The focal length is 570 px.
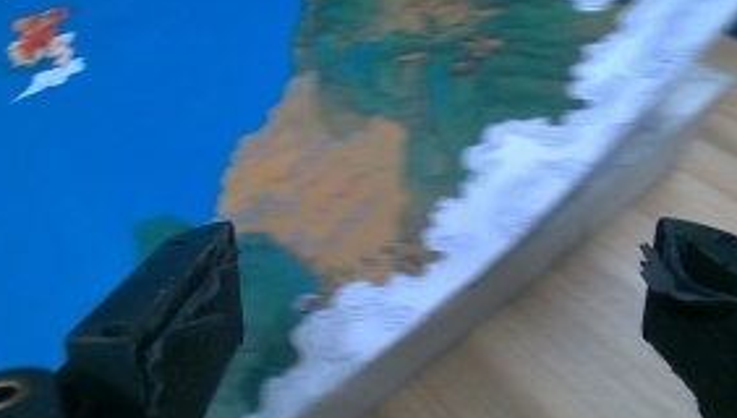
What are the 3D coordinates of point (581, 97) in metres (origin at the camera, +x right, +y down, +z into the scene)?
(0.043, -0.023, 0.114)

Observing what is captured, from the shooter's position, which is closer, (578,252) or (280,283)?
(280,283)

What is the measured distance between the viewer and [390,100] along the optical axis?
0.125m

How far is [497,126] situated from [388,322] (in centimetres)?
4.6

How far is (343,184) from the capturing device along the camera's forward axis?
0.120m

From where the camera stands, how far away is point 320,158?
12.4cm

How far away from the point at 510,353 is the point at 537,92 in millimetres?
63

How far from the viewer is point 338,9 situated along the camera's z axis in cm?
13.9

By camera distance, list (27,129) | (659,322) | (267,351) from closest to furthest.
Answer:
(659,322), (267,351), (27,129)

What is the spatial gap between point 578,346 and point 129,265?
10.3 centimetres

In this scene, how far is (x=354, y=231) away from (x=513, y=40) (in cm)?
5.5

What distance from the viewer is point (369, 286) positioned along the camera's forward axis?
0.108 meters

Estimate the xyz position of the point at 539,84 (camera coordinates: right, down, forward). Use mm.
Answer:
(36, -26, 117)

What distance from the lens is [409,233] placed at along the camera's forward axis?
0.364 ft

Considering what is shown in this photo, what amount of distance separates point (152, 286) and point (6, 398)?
19mm

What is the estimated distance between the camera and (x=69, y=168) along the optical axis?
0.136 metres

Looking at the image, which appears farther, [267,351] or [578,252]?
[578,252]

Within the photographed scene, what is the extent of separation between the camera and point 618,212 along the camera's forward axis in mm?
150

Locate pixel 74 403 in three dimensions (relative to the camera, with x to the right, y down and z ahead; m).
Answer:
(-0.031, 0.021, 0.062)

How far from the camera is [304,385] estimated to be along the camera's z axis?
0.101 metres

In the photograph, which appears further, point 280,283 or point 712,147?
point 712,147

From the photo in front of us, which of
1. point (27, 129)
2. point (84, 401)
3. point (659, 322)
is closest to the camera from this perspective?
point (84, 401)

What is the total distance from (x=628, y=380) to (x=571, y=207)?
4.7 cm
